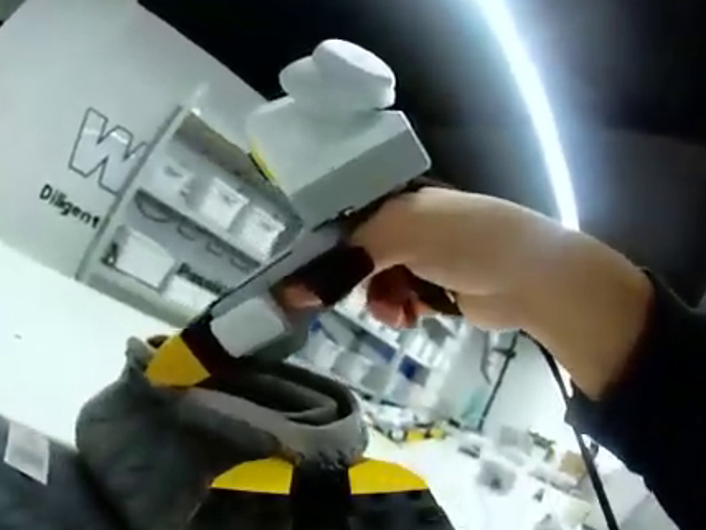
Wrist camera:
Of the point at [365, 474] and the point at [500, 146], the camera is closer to the point at [365, 474].
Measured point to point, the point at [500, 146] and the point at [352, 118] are 3134mm apart.
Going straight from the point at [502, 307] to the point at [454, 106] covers 2908mm.
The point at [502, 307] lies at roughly 149mm from the camera.
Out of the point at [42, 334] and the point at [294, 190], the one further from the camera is the point at [42, 334].
